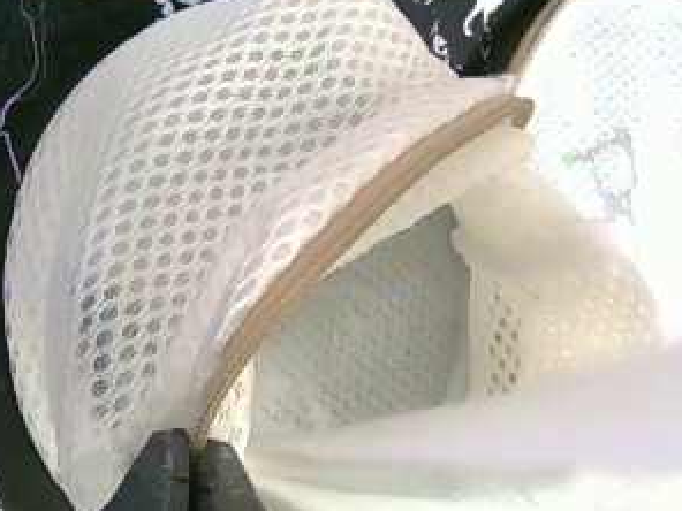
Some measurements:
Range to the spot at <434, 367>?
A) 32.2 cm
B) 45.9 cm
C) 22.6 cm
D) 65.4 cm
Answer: C) 22.6 cm
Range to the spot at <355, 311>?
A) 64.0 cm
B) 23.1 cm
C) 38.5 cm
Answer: B) 23.1 cm
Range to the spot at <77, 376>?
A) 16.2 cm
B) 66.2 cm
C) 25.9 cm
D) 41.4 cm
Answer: A) 16.2 cm
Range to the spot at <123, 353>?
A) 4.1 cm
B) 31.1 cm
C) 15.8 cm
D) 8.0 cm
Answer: C) 15.8 cm
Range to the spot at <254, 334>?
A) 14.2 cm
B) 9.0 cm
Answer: A) 14.2 cm
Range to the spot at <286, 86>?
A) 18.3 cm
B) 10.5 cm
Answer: A) 18.3 cm
